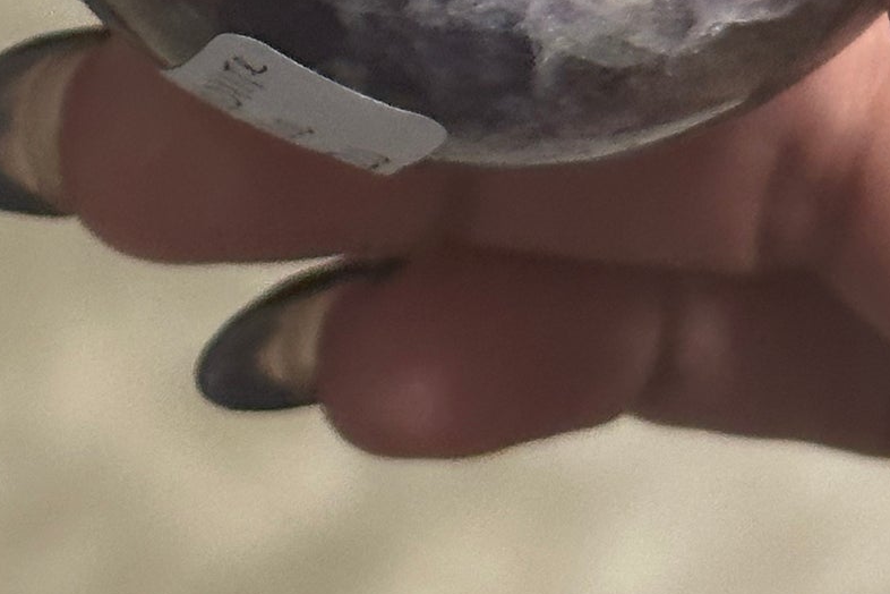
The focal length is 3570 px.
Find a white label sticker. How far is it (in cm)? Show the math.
Position in the image: (305, 107)
Edges: (179, 65), (431, 152)
Apparent size = sqrt((431 - 179)^2 + (152 - 65)^2) = 267 px
Physical size ≈ 1.5 cm
Depth = focal length * physical size / apparent size = 3570 * 1.5 / 267 = 20.1 cm
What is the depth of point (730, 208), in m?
0.276
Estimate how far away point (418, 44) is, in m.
0.194
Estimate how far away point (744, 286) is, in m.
0.288
